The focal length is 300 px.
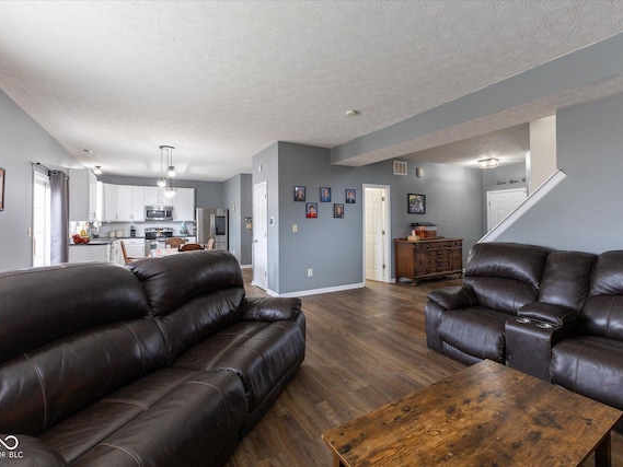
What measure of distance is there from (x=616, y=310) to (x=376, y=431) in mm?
2138

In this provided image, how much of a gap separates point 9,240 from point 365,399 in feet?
12.8

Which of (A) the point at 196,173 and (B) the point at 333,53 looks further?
(A) the point at 196,173

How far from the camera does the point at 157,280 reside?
78.7 inches

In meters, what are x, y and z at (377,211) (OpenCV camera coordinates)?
(1.46, -0.48, 6.47)

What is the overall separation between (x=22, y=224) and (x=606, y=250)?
6.09 metres

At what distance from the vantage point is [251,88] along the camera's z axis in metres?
3.01

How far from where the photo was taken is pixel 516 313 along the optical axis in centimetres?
259

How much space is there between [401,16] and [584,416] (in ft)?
8.08

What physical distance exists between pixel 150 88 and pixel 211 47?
3.53 ft

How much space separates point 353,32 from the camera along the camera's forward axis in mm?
2154

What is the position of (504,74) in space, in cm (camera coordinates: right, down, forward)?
(183, -151, 274)

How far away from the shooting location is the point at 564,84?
7.93 feet

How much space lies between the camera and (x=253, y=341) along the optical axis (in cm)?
204

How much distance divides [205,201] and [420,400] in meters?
8.86

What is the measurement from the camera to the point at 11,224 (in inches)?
130

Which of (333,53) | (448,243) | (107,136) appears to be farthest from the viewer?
(448,243)

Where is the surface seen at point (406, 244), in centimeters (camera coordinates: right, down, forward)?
(196, 22, 597)

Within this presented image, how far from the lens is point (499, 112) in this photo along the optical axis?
2906 millimetres

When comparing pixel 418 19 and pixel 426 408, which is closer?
pixel 426 408

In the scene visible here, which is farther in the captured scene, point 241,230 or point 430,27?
point 241,230

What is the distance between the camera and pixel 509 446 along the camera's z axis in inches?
43.4

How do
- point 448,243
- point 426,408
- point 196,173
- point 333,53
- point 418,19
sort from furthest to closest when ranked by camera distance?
1. point 196,173
2. point 448,243
3. point 333,53
4. point 418,19
5. point 426,408
